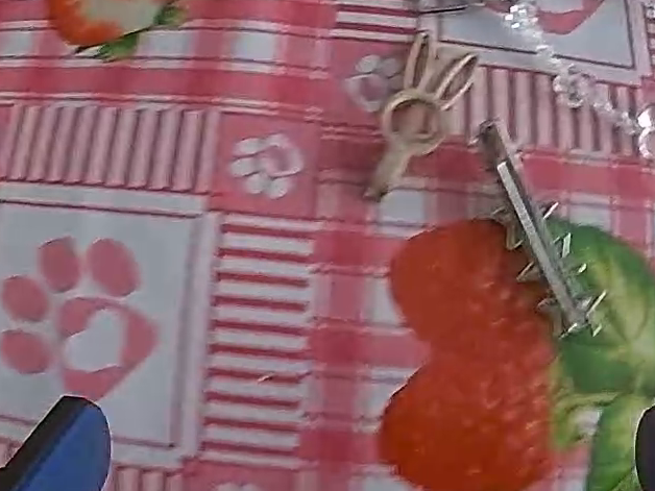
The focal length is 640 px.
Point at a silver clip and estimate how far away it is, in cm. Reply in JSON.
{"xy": [569, 304], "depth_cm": 16.6}
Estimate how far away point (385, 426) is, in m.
0.159
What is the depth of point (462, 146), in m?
0.180
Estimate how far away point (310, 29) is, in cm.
18.5
